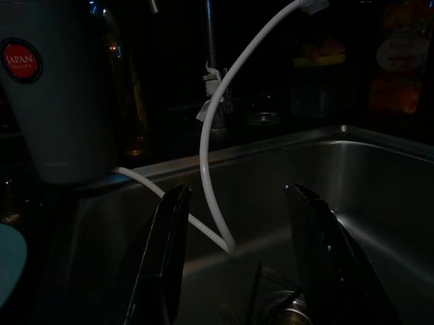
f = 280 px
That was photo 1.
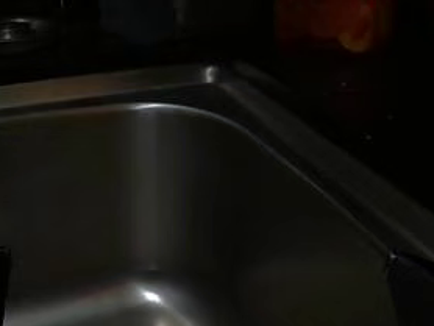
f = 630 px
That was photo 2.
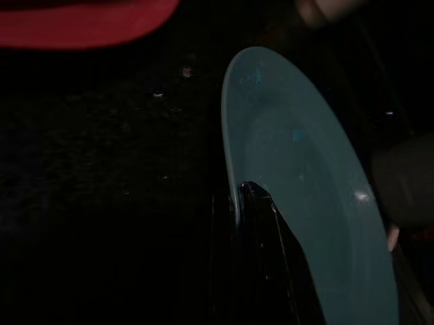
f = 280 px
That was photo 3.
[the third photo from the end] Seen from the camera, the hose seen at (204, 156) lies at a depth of thirty-three centimetres.
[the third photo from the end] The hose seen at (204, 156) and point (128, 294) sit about twenty-seven centimetres from each other.
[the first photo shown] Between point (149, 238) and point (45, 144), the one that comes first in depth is point (149, 238).
